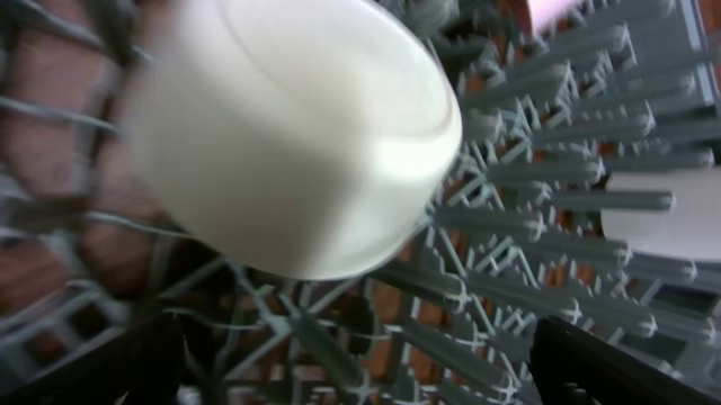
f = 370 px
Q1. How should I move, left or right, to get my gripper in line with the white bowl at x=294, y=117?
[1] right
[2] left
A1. 2

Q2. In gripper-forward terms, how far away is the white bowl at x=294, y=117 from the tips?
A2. 1.6 centimeters

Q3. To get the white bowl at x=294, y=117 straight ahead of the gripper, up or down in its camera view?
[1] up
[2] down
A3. 1

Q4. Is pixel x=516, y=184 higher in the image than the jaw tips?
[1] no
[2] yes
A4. 2

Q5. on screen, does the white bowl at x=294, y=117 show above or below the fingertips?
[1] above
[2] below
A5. 1

